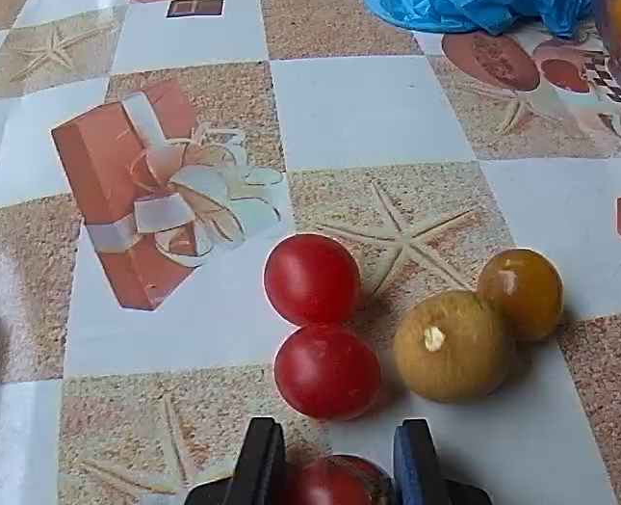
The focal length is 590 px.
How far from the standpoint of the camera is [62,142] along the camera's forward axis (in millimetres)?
196

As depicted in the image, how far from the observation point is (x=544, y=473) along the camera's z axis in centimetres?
12.4

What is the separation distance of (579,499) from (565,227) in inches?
3.43

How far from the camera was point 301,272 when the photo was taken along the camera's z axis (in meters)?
0.14

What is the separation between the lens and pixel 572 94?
0.23m

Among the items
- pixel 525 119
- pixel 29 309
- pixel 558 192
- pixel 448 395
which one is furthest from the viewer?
pixel 525 119

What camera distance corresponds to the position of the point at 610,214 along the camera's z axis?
0.590 ft

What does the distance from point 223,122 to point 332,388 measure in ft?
0.37

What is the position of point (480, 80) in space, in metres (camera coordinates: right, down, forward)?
(0.067, -0.069, 0.225)

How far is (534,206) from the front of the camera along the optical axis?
0.591 ft

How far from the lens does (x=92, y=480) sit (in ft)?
0.40

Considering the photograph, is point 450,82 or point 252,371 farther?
point 450,82

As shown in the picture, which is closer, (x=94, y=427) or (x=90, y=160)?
(x=94, y=427)

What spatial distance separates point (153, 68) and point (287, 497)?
0.583ft

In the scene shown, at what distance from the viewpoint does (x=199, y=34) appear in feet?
0.80

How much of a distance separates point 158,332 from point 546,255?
0.368ft

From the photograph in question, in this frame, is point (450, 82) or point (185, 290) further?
point (450, 82)

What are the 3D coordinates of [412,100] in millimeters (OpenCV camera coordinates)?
(37, -56, 213)

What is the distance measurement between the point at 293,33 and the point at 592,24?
0.16 metres

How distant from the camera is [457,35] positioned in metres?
0.25

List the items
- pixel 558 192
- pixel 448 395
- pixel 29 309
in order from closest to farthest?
pixel 448 395 < pixel 29 309 < pixel 558 192

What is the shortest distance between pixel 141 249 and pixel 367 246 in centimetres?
6.4

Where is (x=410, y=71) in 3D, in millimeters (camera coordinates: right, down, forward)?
(39, -72, 226)
